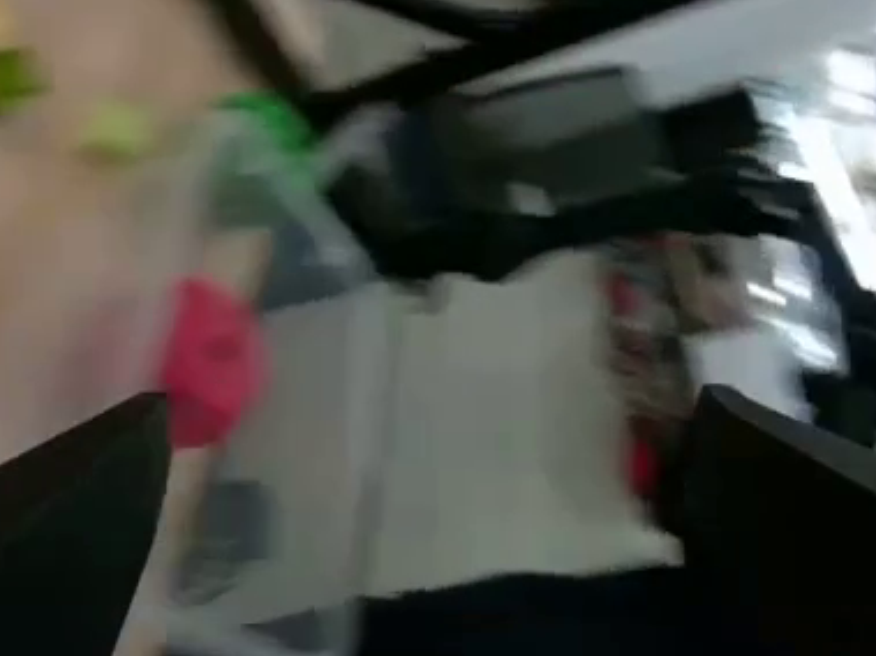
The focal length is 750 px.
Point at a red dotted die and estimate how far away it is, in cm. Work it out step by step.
Position in the image: (216, 363)
Edges: (197, 446), (229, 297)
Size in the image = √((229 − 197)² + (446 − 297)²) = 152 px
Actual size ≈ 9.2 cm
Distance from the camera = focal length × actual size / size in the image = 750 × 9.2 / 152 = 45.4 cm
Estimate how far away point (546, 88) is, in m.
2.503
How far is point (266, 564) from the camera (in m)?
0.460
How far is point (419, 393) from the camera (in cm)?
274.9
